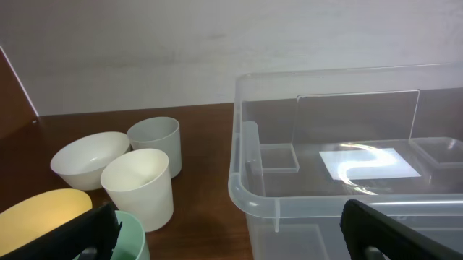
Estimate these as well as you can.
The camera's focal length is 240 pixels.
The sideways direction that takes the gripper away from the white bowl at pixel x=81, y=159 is right.
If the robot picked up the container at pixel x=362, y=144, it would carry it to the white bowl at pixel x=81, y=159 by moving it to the left in the frame.
